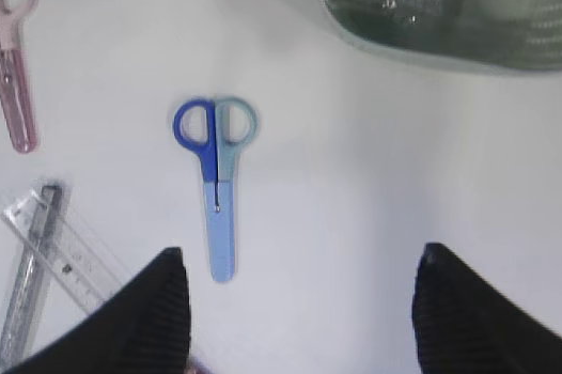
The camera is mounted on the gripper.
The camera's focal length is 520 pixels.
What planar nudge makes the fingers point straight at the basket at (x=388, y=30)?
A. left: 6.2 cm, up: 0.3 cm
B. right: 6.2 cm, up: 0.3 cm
B.
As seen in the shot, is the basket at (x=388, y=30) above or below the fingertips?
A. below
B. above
B.
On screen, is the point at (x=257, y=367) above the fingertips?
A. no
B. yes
A.
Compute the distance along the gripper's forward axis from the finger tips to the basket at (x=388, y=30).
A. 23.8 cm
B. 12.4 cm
A.
